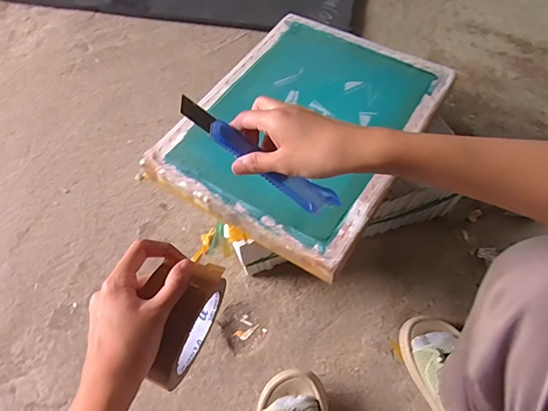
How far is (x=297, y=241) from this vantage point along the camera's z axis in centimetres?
57.4

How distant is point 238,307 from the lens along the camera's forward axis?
713mm

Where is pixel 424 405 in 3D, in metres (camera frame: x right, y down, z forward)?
(0.232, 0.309, 0.628)

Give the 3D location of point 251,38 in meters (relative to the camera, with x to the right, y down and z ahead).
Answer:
(-0.059, -0.425, 1.046)

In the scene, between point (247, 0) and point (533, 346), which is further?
point (247, 0)

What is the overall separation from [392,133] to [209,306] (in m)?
0.229

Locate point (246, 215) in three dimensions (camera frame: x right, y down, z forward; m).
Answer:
(-0.041, 0.015, 0.599)

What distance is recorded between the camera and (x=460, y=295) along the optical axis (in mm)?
716

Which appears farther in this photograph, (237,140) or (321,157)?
(237,140)

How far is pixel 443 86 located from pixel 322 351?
0.495m

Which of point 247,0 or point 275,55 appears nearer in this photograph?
point 275,55

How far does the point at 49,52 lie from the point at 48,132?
271 mm

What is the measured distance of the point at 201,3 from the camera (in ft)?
3.974

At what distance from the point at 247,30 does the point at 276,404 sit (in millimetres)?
883

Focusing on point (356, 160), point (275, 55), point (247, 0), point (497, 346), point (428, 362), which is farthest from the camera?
point (247, 0)

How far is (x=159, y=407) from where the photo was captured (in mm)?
624

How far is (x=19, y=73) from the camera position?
99.6cm

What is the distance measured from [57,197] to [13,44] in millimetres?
519

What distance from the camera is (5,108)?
37.07 inches

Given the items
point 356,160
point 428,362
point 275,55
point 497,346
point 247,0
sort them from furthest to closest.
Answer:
1. point 247,0
2. point 275,55
3. point 428,362
4. point 497,346
5. point 356,160

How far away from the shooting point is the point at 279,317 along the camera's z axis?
698mm

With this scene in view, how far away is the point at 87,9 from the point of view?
3.639ft

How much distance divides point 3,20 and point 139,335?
3.902 feet
